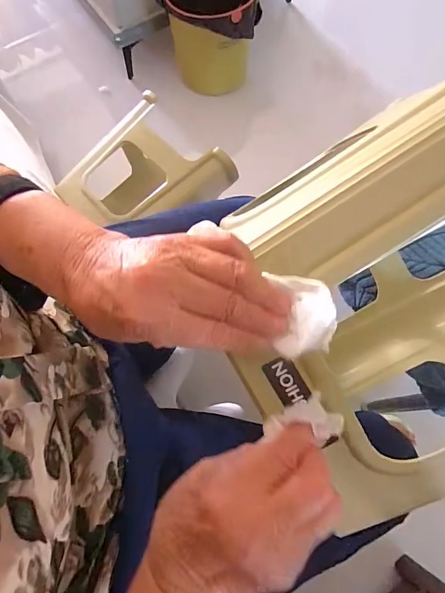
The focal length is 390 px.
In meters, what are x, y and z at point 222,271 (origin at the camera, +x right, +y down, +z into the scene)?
(0.001, -0.017, 0.211)

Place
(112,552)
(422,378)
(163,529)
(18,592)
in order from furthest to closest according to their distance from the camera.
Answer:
1. (422,378)
2. (112,552)
3. (163,529)
4. (18,592)

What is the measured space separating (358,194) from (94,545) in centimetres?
31.3

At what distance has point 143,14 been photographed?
111.7 centimetres

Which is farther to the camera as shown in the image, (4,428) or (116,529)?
(116,529)

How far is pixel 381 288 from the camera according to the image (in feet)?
1.759

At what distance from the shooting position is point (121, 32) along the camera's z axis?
1067 millimetres

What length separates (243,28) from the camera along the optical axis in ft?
3.090

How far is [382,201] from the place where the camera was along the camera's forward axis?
0.239 metres

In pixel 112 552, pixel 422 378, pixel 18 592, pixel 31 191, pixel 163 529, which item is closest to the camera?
pixel 18 592

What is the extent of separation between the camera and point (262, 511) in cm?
22.0

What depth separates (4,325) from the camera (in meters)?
0.249

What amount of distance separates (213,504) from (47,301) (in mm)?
242

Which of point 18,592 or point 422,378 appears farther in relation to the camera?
point 422,378

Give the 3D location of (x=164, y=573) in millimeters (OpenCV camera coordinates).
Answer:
(-32, 153, 244)

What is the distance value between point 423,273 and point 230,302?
1.419 feet

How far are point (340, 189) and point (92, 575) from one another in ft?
1.060

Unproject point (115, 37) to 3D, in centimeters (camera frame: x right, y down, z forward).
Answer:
(-32.0, -79.6, 107.6)

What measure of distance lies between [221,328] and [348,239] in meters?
0.101

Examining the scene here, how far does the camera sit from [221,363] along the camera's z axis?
763mm

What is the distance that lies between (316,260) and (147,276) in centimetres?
11.0

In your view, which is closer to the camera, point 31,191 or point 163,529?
point 163,529

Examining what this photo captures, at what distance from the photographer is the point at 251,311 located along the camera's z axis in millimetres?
226
